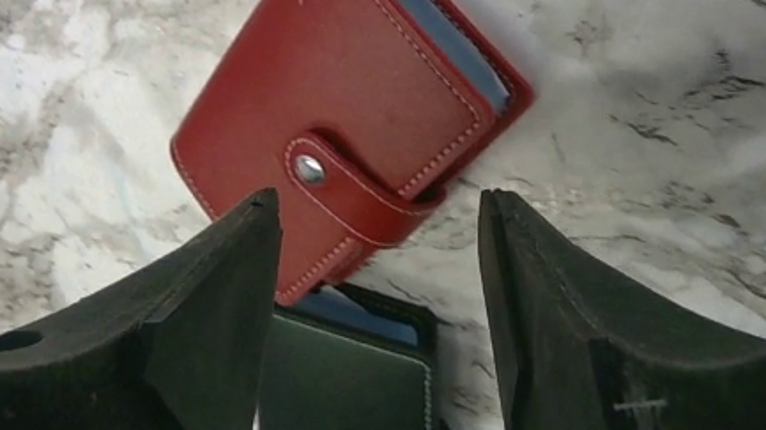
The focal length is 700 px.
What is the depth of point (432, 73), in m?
0.173
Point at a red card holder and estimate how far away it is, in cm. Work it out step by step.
Location: (337, 105)
Edge pixels: (242, 26), (428, 213)
Size in pixels = sqrt((428 - 242)^2 + (213 - 26)^2) = 264 px
Real size ≈ 7.7 cm
Distance = focal length * real size / size in pixels = 700 * 7.7 / 264 = 20.4 cm
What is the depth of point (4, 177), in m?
0.332
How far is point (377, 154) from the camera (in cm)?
18.8
